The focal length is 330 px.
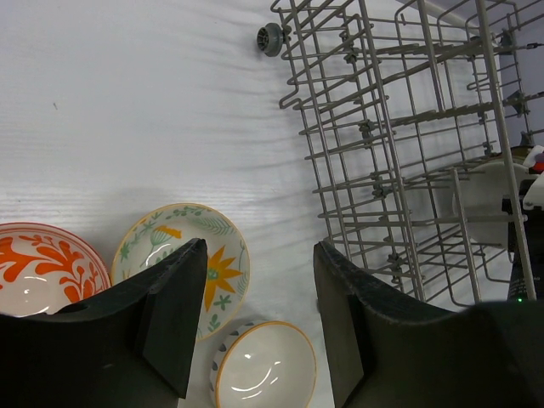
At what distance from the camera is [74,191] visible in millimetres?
292

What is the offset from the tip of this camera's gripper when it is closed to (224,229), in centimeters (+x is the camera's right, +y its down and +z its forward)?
(-4.2, 0.3, 16.9)

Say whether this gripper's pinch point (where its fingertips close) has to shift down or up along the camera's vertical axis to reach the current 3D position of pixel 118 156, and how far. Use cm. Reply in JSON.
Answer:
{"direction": "up", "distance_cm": 6.5}

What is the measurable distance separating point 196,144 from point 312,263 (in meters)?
0.20

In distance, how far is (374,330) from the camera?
64mm

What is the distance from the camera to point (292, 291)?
0.40 meters

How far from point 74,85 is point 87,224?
127 millimetres

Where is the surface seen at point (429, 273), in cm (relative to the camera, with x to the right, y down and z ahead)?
(24.4, 10.1, 51.9)

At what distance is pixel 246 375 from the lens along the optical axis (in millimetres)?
349

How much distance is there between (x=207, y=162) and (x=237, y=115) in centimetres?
6.8

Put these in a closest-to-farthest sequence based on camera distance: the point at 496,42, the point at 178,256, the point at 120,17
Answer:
1. the point at 178,256
2. the point at 120,17
3. the point at 496,42

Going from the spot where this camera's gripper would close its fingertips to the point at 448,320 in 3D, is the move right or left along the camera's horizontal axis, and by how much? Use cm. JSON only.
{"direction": "right", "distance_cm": 2.8}

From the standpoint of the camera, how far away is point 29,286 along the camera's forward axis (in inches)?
10.29

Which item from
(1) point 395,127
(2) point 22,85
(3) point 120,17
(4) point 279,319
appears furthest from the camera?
(1) point 395,127

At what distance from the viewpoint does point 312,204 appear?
426 millimetres

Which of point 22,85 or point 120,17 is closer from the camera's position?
point 22,85

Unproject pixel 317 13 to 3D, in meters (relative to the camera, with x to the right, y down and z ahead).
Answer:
(0.048, -0.219, 0.369)

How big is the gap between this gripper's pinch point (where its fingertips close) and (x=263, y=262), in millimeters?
239

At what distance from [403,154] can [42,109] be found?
46.0 cm

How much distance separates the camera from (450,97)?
1.894ft

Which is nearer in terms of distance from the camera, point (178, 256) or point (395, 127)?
point (178, 256)

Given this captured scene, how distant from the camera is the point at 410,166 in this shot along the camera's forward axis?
1.679 ft

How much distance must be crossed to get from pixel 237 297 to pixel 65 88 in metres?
0.24

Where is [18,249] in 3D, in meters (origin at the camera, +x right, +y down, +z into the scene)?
(-0.194, 0.031, 0.249)

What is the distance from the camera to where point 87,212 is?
0.971ft

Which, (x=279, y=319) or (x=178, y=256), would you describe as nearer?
(x=178, y=256)

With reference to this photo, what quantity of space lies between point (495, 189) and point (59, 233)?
1.624ft
